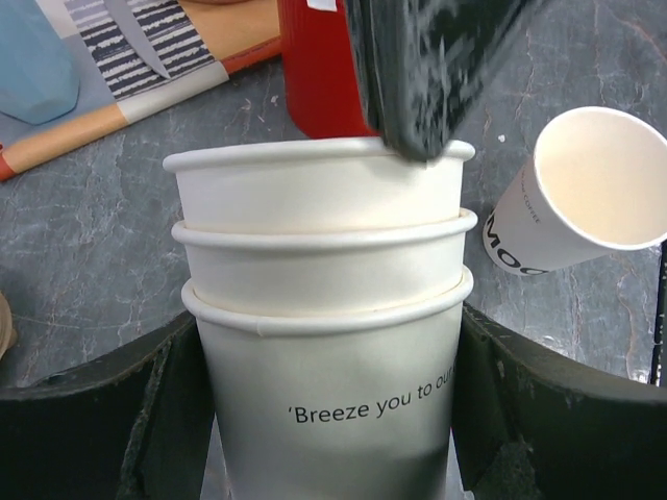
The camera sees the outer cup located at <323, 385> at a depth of 83 millimetres.
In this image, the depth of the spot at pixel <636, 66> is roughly 396 millimetres.
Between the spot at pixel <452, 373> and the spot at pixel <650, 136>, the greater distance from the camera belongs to the spot at pixel <650, 136>.
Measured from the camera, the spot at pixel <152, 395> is 84 millimetres away.
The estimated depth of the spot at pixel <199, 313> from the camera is 91 millimetres.
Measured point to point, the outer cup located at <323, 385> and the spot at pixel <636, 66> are 478 millimetres apart.
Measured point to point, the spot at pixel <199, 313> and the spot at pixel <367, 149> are 51 millimetres apart.
